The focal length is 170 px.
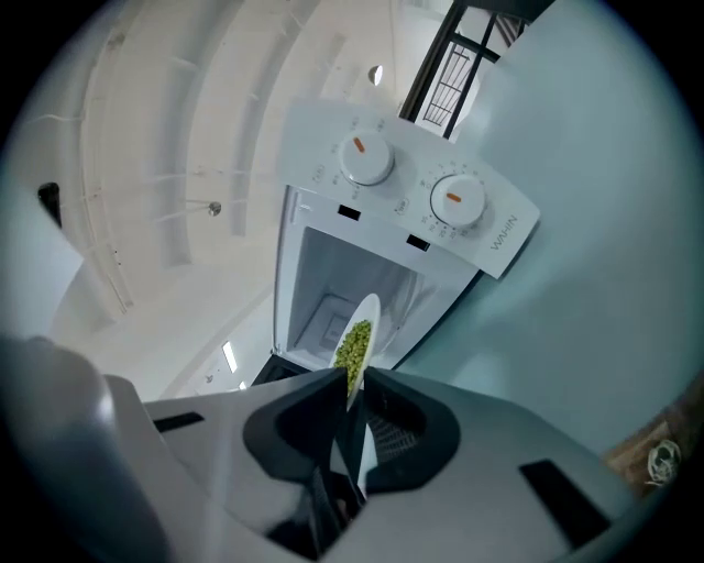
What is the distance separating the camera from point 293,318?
0.949 feet

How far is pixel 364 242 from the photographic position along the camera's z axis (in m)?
0.183

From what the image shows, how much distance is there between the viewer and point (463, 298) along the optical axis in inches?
8.01

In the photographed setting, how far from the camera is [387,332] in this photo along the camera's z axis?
0.941 ft

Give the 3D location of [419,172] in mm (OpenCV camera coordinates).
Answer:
(50, -85, 108)

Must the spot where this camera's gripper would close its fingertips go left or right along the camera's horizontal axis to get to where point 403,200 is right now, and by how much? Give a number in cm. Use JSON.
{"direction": "right", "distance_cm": 4.7}

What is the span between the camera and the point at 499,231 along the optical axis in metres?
0.116

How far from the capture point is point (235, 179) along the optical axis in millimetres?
2321

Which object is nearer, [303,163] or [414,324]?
[303,163]

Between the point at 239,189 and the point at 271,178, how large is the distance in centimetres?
84.4

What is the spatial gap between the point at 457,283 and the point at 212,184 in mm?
3371

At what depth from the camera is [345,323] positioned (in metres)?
0.509

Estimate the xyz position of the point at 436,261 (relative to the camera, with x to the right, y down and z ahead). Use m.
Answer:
(0.092, -0.026, 0.174)

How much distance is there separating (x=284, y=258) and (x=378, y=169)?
162mm

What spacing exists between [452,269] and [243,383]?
531.4cm

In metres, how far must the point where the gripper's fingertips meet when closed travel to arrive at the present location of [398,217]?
0.122

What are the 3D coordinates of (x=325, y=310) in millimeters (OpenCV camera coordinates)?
(-89, 82, 501)

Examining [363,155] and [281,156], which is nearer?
[363,155]

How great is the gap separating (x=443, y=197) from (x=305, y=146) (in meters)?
0.119

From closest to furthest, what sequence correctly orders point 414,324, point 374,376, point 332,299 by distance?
point 374,376, point 414,324, point 332,299

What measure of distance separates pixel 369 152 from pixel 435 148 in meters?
0.050

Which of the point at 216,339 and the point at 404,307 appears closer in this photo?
the point at 404,307

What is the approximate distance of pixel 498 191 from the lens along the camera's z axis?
0.099 m

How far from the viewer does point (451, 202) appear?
11.0 centimetres

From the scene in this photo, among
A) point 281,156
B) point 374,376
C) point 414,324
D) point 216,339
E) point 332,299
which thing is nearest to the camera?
point 374,376

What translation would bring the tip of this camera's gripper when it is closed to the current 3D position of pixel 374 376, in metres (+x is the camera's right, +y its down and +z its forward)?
(0.019, 0.002, -0.016)

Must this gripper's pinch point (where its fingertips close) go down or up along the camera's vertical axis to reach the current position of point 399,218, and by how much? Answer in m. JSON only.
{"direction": "up", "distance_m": 0.109}
